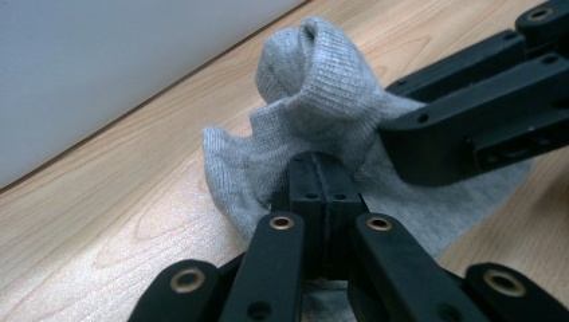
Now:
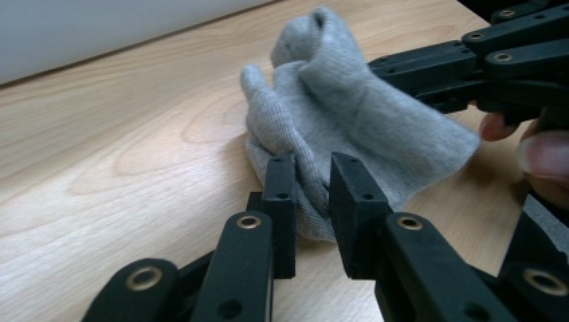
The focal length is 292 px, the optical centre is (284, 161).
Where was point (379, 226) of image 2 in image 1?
on the gripper
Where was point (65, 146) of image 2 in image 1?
[91, 218]
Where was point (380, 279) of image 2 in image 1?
on the gripper
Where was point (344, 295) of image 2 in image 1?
out of view
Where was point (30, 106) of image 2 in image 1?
[62, 182]
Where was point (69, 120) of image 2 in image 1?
[94, 189]
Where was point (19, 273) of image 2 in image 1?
out of view
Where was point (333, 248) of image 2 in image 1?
hidden
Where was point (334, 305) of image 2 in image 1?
out of view
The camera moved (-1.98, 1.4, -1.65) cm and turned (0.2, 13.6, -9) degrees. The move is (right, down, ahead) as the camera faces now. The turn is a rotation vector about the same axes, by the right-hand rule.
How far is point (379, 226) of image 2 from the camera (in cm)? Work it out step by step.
In image 1: it moves with the camera, so can't triangulate
Depth by eye: about 6.9 cm
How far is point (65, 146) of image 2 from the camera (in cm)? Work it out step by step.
In image 1: (91, 218)
Lens distortion: small
Without the rotation = (91, 218) rotated by (-0.2, -13.6, 9) degrees = (-39, 188)
Disparity in x = -39 - 65 = -104 px
Pixels from centre = -39 - 284 = -323 px
Depth = (focal length * move right - pixels from centre * move ahead) / disparity = (292 * (-1.98) - (-323) * (-1.65)) / (-104) = (-578.16 - 532.95) / (-104) = -1111.11 / (-104) = 10.7 cm
